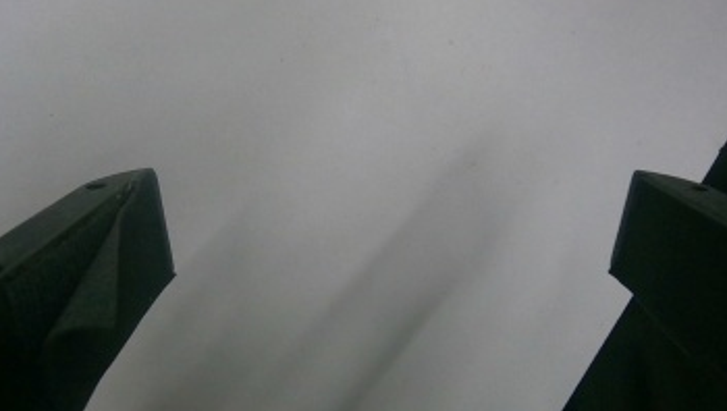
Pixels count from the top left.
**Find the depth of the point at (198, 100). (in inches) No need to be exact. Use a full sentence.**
The range from the camera to the point at (198, 100) is 5 inches.

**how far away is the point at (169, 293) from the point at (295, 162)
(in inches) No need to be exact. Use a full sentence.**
The straight-line distance between the point at (295, 162) and the point at (169, 293) is 2 inches.

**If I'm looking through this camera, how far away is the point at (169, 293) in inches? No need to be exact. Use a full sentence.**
Looking through the camera, the point at (169, 293) is about 4 inches away.

